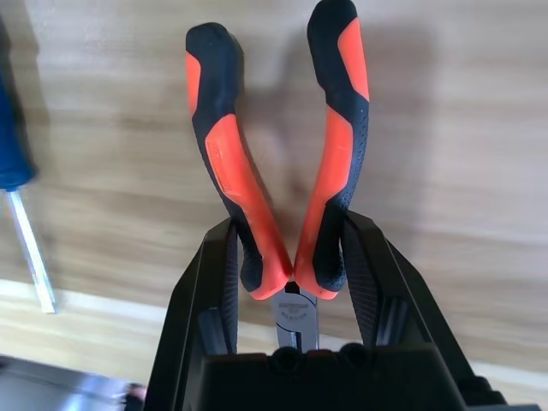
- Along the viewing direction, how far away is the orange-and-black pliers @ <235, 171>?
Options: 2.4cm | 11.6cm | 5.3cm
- 11.6cm
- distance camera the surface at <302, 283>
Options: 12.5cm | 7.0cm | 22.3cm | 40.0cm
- 12.5cm
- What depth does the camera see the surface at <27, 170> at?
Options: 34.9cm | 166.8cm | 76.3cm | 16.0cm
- 16.0cm
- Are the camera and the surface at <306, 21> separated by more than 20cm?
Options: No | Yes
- No
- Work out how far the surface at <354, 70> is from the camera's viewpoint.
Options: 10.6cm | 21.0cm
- 10.6cm
